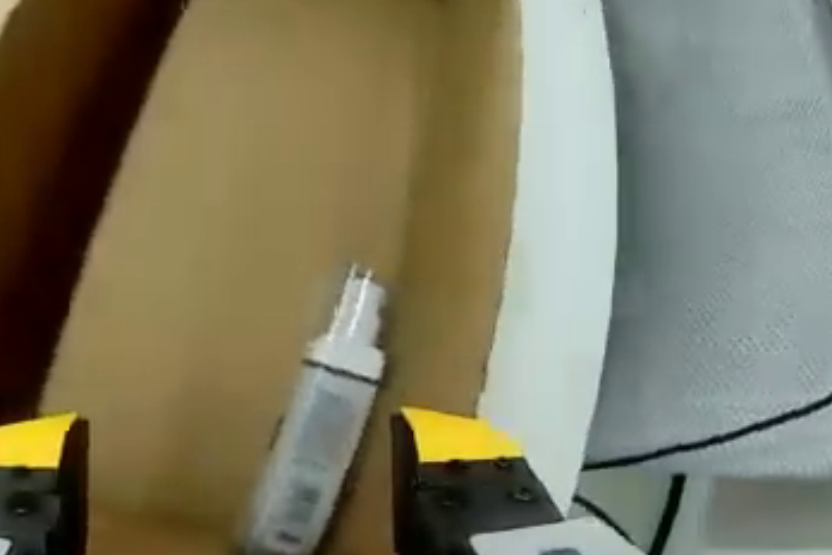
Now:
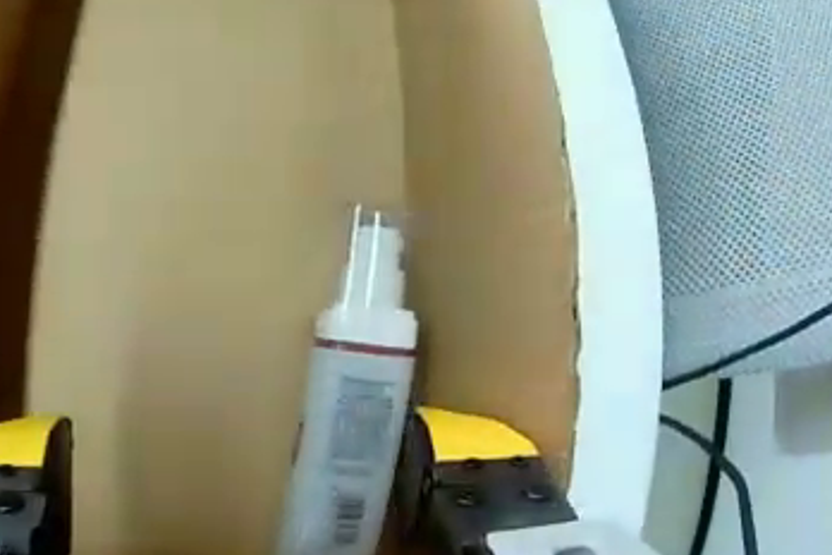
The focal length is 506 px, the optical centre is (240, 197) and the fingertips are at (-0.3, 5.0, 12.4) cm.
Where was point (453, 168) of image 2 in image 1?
[435, 248]
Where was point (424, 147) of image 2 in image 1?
[420, 224]
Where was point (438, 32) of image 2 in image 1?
[453, 135]
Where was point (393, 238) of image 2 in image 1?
[377, 292]
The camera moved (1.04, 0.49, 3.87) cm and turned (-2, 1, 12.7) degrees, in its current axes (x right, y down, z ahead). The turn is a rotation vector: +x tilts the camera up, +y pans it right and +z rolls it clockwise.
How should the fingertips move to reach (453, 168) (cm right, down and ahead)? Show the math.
Match in image 1: (435, 248)
Lens distortion: too large to triangulate
Depth by eye ≈ 13.4 cm
Right of the camera ≈ 6.0 cm
Down from the camera ≈ -0.8 cm
Offset = (right, down, depth) - fingertips = (6.0, -0.8, 13.4) - (-0.3, 5.0, 12.4) = (6.3, -5.8, 1.0) cm
Between the fingers? no
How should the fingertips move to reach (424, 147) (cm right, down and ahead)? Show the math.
Match in image 1: (420, 224)
Lens distortion: too large to triangulate
Depth by eye ≈ 15.8 cm
Right of the camera ≈ 6.0 cm
Down from the camera ≈ -1.6 cm
Offset = (right, down, depth) - fingertips = (6.0, -1.6, 15.8) - (-0.3, 5.0, 12.4) = (6.3, -6.6, 3.4) cm
Between the fingers? no
